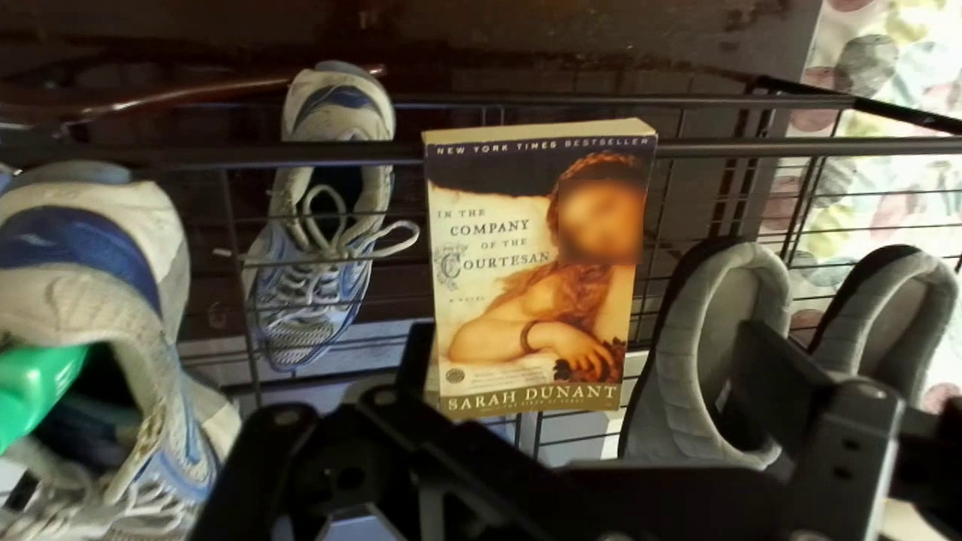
If the picture loses rows of pixels from its top, does the green bottle located at <38, 369> outlast the book?
Options: yes | no
yes
Looking at this photo, which side of the sneaker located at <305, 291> holds the book, right or left?
Options: left | right
right
If a sheet were pulled sideways across the picture so it covered the green bottle located at <38, 369> before the book, which side would it come from, left or right?
Options: left | right
left
If a tracker's offset is estimated x minus true x (rightward positive), and it put the estimate on the sneaker when the truth was the green bottle located at <38, 369>, is the offset positive or negative?
Options: positive | negative
positive
Compared with the sneaker, does the green bottle located at <38, 369> need the focus ring turned more toward infinity?
Options: yes | no
no
